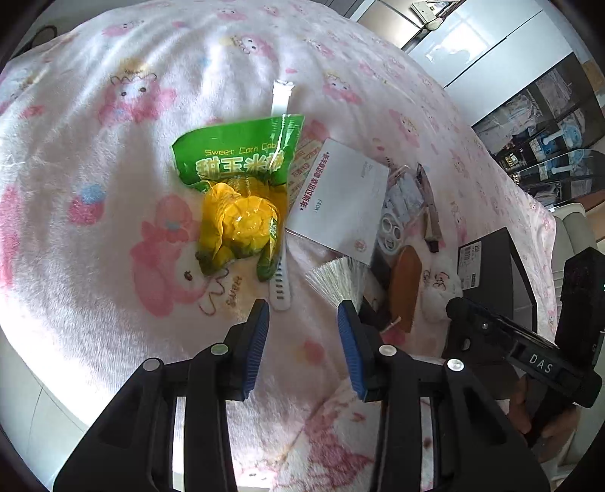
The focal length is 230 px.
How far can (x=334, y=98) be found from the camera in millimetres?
273

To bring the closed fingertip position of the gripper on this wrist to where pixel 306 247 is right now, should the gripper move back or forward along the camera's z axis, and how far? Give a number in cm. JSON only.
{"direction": "forward", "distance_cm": 5.8}

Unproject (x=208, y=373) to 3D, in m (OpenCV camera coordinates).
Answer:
(-0.030, 0.040, 0.063)

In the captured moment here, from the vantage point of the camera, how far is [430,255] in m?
0.286

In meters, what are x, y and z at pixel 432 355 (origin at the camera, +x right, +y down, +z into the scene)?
(0.157, 0.127, 0.225)

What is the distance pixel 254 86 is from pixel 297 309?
0.237m

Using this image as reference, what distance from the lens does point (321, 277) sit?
18.3 cm

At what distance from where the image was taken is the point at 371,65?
16.81 inches

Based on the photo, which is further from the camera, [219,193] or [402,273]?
[402,273]

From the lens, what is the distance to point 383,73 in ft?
1.450

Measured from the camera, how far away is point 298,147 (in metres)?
0.216

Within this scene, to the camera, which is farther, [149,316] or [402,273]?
[402,273]

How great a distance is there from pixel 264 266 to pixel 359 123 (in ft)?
0.806

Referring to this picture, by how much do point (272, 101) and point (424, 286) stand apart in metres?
0.278

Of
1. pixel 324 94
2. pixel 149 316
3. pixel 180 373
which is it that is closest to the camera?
pixel 180 373

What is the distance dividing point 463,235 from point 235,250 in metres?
0.410

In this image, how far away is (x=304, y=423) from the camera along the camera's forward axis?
14.0cm

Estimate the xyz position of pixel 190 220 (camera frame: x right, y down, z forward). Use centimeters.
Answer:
(-7.6, -2.0, 14.7)

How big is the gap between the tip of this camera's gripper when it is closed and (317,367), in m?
0.067

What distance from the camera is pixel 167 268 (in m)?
0.129

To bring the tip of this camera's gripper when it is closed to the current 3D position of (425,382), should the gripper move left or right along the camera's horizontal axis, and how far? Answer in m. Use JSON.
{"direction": "right", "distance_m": 0.043}

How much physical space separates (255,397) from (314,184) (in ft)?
0.602

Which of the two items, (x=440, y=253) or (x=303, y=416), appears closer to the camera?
(x=303, y=416)

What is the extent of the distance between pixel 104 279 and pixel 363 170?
0.258m

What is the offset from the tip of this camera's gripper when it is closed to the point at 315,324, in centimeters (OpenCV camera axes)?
(1.2, 2.3, 4.4)

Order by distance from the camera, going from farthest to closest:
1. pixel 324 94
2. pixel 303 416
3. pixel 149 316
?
1. pixel 324 94
2. pixel 303 416
3. pixel 149 316

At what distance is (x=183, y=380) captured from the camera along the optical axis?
63mm
